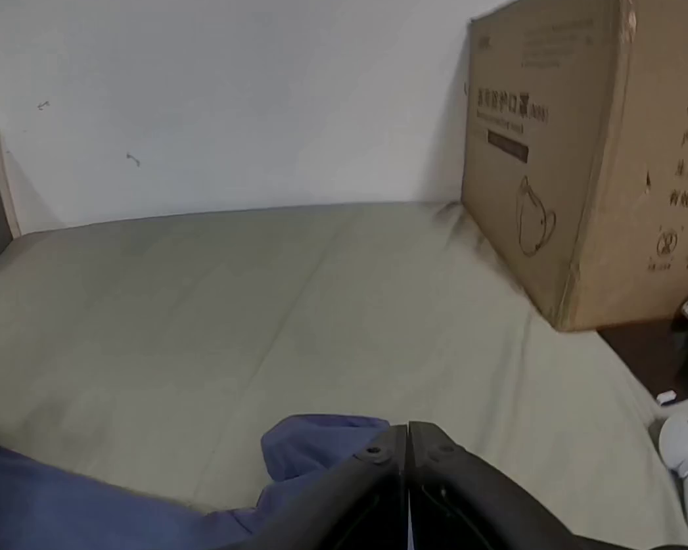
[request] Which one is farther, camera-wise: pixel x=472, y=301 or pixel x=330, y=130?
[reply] pixel x=330, y=130
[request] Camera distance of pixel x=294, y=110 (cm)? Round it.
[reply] 89
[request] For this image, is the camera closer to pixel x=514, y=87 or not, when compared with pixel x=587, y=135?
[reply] Nope
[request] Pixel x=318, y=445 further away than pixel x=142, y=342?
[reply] Nope
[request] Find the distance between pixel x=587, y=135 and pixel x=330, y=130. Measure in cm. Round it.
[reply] 67
